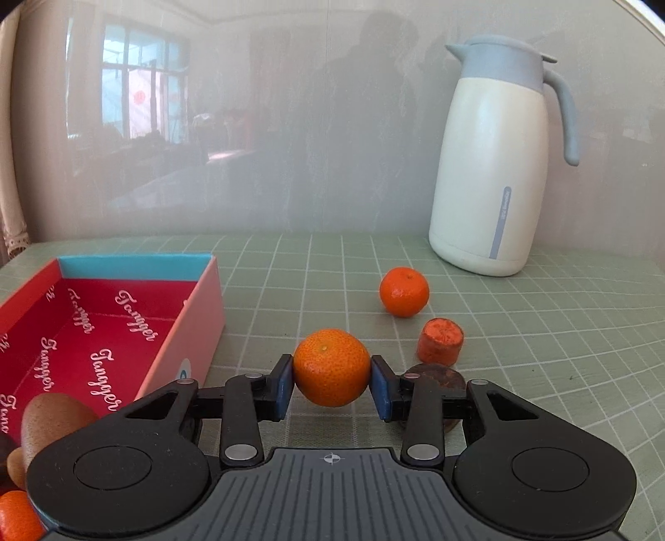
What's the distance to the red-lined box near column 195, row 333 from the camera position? about 16.4 cm
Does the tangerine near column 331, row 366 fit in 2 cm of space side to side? no
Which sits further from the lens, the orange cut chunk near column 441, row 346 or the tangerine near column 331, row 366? the orange cut chunk
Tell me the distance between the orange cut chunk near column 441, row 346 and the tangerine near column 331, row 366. about 9.9 cm
